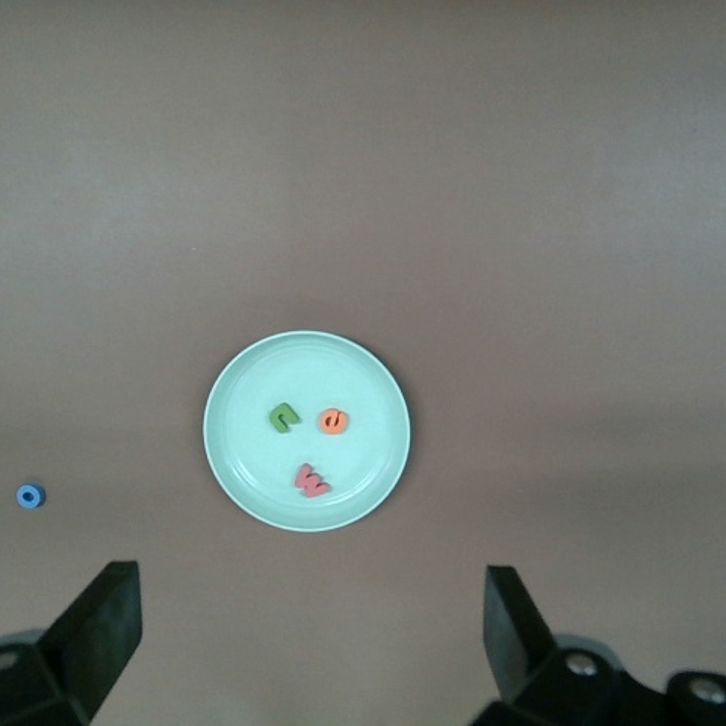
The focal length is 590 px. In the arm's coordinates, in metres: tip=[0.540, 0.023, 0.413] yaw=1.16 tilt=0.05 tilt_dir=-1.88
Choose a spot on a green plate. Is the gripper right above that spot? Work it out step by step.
Green plate: pixel (248, 454)
Spot straight below the gripper: (361, 375)
Error right in the picture ≈ -0.114 m
Error up in the picture ≈ -0.079 m
Picture right, in the arm's axes = (cos(yaw), sin(yaw)) = (cos(1.16), sin(1.16)) = (0.399, 0.917)
Picture up, in the arm's axes = (-sin(yaw), cos(yaw)) = (-0.917, 0.399)
Move = error right · picture right + error up · picture up = -0.114 · (0.399, 0.917) + (-0.079) · (-0.917, 0.399) = (0.027, -0.136) m
New position = tip + move = (0.540, 0.023) + (0.027, -0.136) = (0.567, -0.113) m
Length of the move = √(0.027² + (-0.136)²) = 0.139 m
Lined up (within 0.02 m)? 0.139 ≥ 0.02, so no
